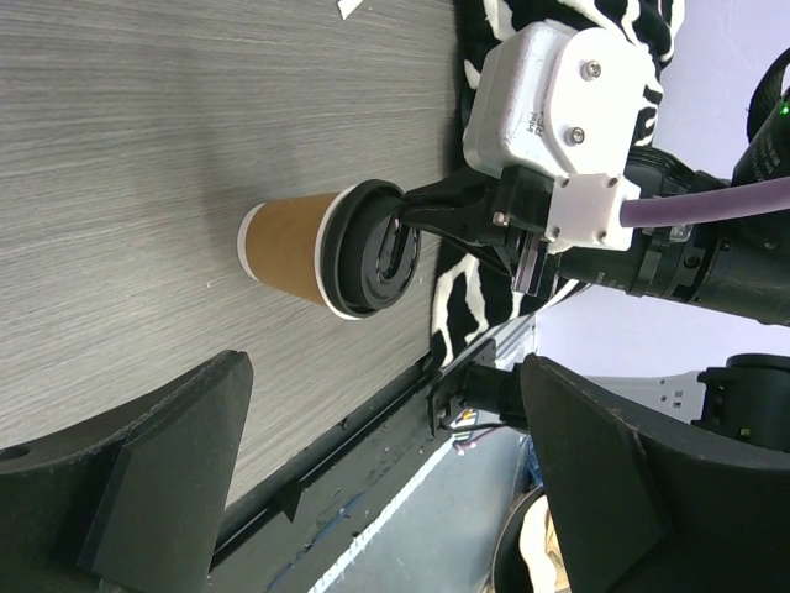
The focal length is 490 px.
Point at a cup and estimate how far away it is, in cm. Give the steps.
Position in the image: (290, 247)
Edges: (318, 194), (343, 317)
Size in the image = sqrt((343 - 318)^2 + (317 - 194)^2) = 126 px
True size: about 8.0 cm
Distance = focal length * true size / size in the image = 490 * 8.0 / 126 = 31.1 cm
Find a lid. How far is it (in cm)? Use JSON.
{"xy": [368, 252], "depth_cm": 28.2}
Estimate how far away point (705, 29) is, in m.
0.676
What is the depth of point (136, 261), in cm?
28.9
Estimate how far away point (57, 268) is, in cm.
25.4
